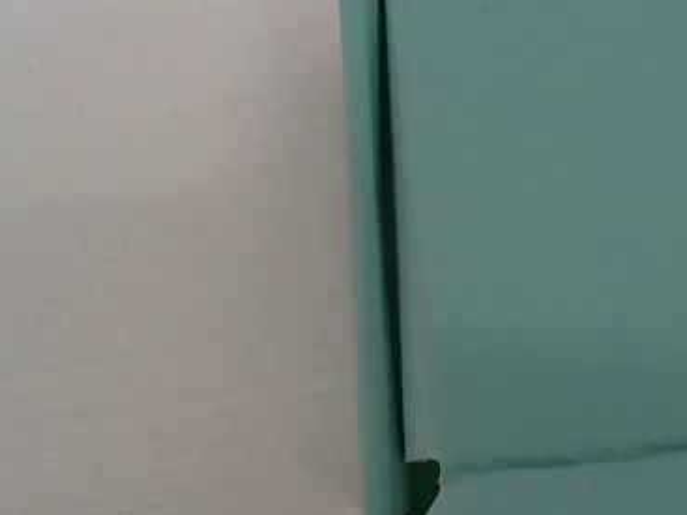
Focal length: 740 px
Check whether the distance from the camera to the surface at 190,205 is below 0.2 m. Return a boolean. True
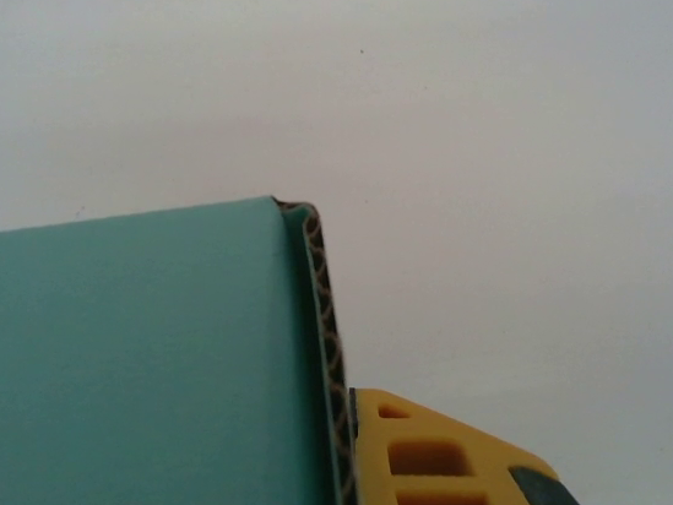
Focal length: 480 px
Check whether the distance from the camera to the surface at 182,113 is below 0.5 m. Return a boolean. True
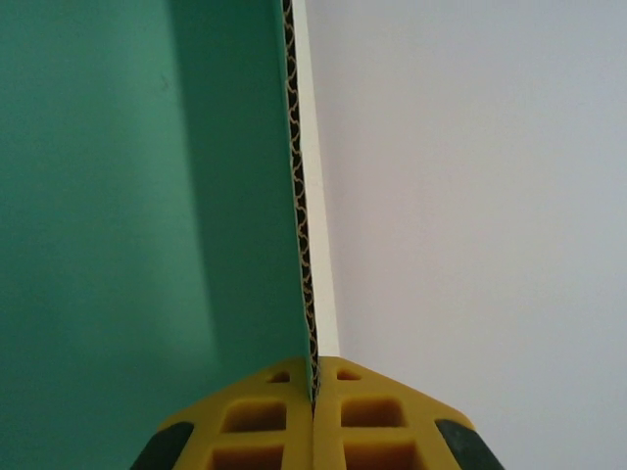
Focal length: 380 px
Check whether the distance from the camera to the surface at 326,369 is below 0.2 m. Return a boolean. True
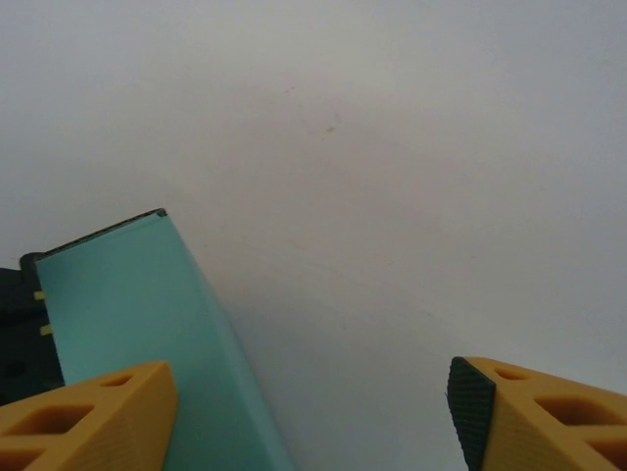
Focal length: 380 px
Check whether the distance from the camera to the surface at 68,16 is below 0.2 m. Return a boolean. False
